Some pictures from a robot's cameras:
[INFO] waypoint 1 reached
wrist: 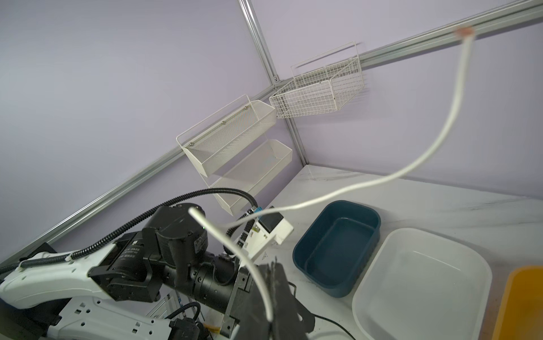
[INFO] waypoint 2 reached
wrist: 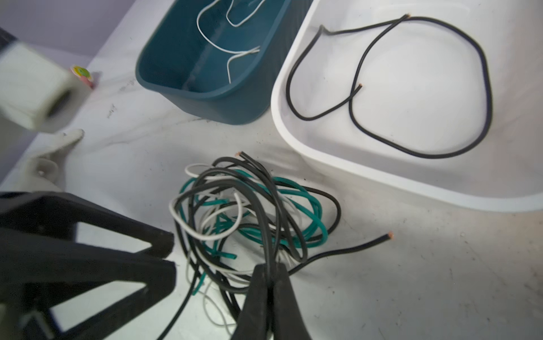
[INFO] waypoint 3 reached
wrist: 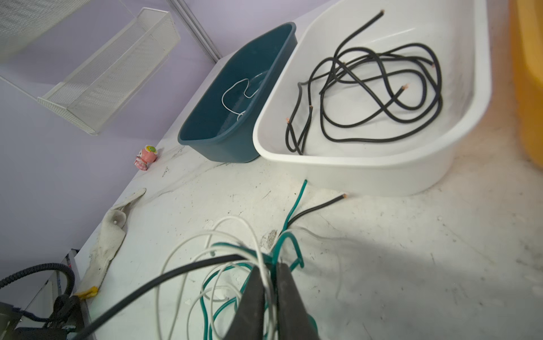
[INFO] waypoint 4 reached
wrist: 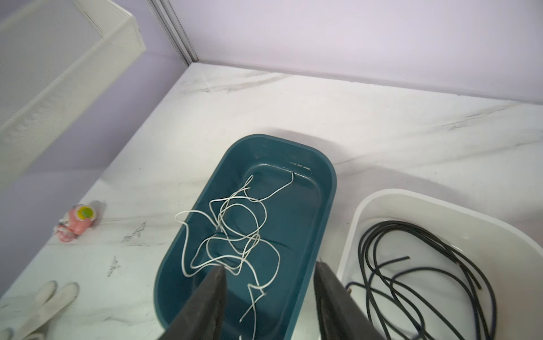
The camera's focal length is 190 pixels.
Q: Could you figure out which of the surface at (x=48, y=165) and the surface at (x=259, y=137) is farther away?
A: surface at (x=48, y=165)
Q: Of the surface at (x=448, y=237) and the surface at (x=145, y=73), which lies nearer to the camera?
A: surface at (x=448, y=237)
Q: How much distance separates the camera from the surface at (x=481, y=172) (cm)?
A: 26.1
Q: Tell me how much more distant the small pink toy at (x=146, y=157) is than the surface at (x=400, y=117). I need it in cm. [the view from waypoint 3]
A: 29.8
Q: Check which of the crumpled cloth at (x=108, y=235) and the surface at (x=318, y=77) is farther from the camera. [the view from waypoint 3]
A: crumpled cloth at (x=108, y=235)
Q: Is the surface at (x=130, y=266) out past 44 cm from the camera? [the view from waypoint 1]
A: no
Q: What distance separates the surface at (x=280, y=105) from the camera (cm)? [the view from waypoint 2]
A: 13.9
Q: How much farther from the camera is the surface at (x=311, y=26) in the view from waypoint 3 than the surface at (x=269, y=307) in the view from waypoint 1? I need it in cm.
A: 19.2
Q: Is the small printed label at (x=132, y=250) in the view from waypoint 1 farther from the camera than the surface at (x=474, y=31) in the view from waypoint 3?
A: yes
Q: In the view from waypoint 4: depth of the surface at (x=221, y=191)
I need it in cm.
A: 28.6
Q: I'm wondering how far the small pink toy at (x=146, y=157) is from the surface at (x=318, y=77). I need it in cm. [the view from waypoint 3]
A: 44.6
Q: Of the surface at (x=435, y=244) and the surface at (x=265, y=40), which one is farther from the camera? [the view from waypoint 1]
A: surface at (x=265, y=40)
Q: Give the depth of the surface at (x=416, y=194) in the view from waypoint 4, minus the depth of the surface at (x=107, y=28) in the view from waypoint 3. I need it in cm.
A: -30.1
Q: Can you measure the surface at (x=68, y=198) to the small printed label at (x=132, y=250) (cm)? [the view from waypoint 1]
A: 43.5
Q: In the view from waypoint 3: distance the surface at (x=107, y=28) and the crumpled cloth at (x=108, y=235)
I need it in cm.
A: 50.4
